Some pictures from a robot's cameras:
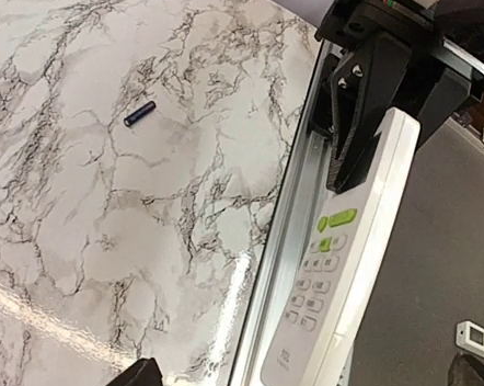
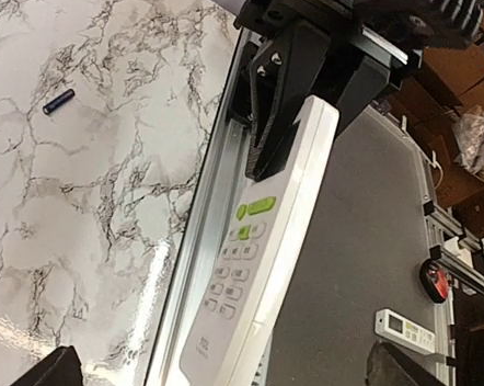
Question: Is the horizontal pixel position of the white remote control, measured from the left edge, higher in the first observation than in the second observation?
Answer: Yes

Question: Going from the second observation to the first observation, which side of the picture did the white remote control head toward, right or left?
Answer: Right

